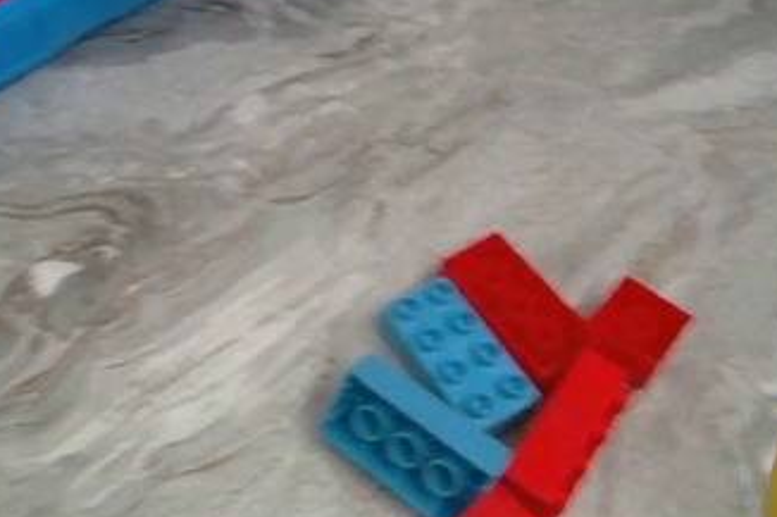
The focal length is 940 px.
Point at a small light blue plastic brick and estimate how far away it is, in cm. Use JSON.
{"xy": [415, 446], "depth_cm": 34.0}
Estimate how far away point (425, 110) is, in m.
0.484
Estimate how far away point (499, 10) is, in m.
0.540
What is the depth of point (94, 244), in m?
0.422
